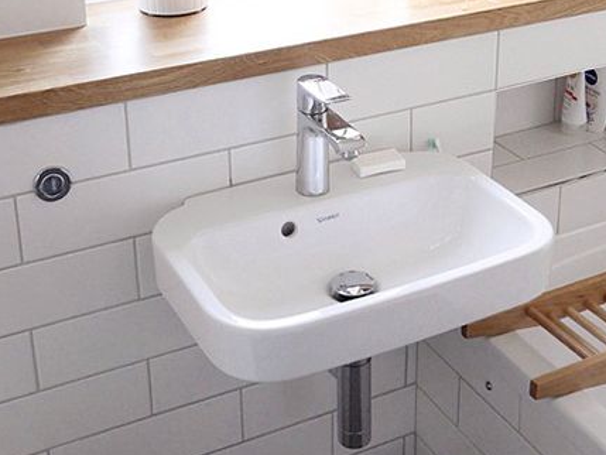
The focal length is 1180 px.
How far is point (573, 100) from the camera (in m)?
2.475
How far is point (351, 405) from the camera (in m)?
1.917
